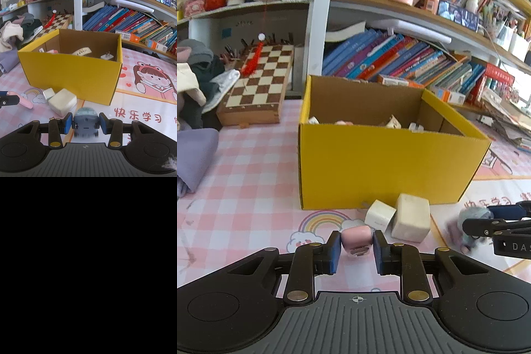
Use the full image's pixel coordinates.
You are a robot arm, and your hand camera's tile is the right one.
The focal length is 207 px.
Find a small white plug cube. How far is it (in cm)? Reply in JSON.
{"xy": [380, 216], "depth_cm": 23.3}
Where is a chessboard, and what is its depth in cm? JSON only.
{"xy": [259, 86], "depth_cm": 38.9}
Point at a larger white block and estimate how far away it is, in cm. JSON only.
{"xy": [411, 221], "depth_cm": 22.8}
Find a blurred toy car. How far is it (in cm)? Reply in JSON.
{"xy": [476, 212], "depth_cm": 20.3}
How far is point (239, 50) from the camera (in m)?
0.53
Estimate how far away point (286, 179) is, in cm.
28.8
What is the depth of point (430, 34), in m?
0.45
